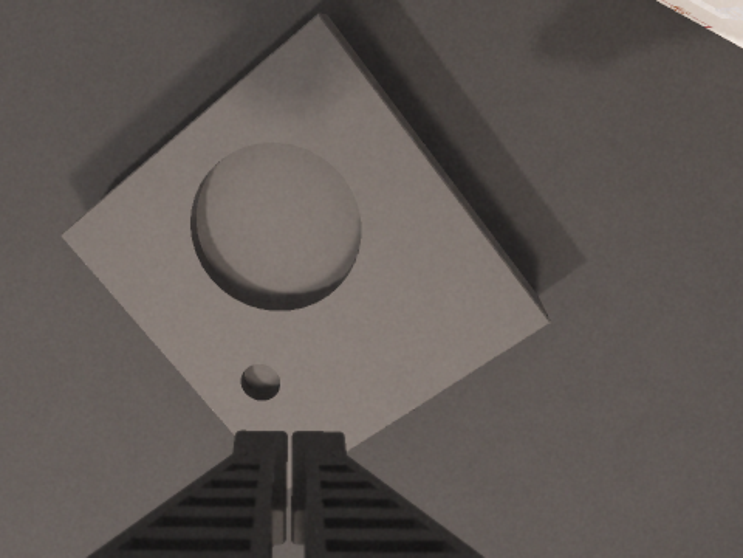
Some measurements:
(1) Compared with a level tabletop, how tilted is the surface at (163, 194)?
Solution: about 0 deg
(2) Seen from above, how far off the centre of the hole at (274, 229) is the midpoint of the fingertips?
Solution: about 1.0 inches
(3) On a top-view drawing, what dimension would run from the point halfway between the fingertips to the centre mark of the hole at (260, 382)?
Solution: about 1.5 inches
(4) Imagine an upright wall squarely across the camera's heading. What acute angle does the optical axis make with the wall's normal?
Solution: about 72 deg
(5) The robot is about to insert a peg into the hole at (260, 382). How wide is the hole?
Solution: about 0.5 inches
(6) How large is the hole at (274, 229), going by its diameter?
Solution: about 2.1 inches
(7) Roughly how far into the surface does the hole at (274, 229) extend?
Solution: about 0.3 inches
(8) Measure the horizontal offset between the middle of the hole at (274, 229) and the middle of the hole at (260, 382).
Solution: about 2.0 inches
